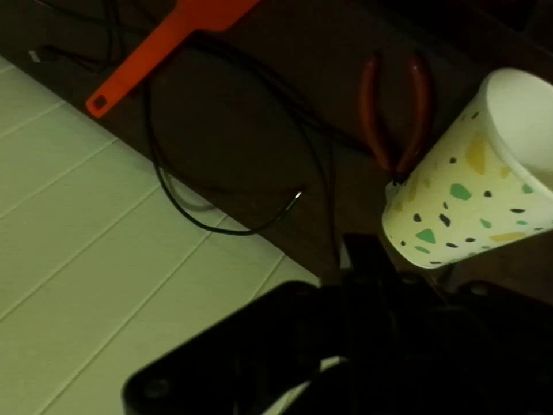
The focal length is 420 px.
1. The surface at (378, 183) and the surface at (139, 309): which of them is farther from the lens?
The surface at (139, 309).
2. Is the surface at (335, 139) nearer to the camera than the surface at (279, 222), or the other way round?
The surface at (335, 139).
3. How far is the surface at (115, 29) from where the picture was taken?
38.7 centimetres.
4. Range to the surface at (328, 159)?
35.7 centimetres.
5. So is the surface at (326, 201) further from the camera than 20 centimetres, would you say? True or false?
True.
